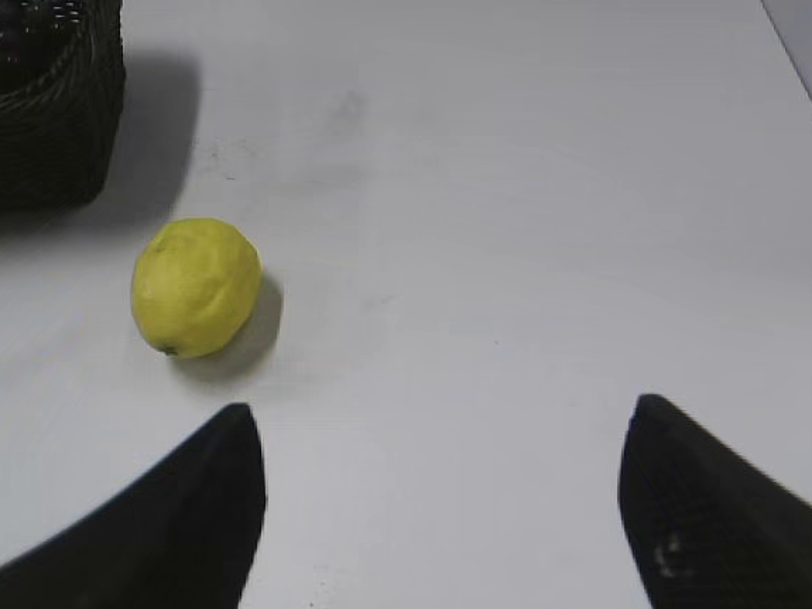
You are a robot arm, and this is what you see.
The lateral move that lines the hand up with the yellow lemon is 0.128 m to the left.
The remaining forward travel before the fingers are even with the yellow lemon is 0.245 m.
